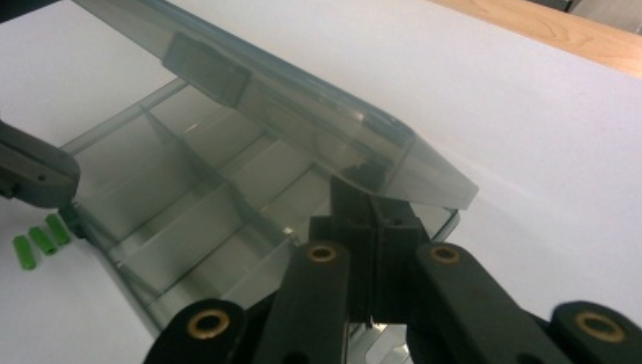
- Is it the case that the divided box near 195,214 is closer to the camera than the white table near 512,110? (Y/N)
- Y
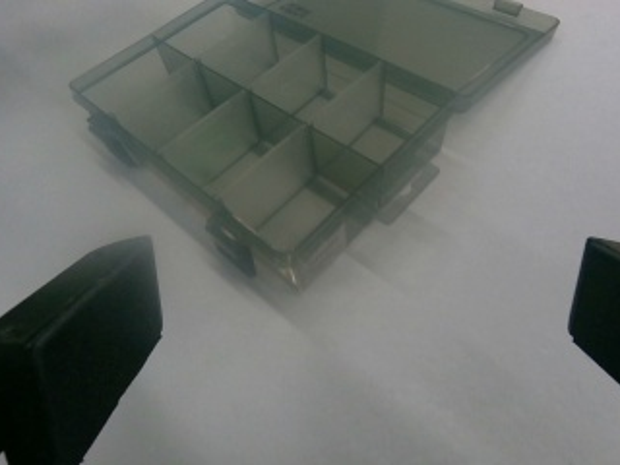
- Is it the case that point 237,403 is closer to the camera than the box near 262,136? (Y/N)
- Y
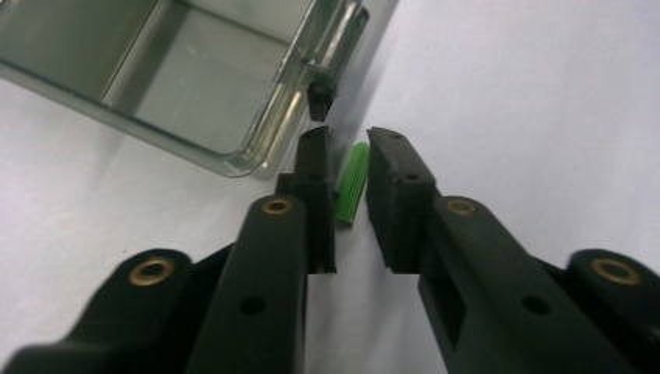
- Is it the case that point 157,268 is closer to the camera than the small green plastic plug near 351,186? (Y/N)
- Y
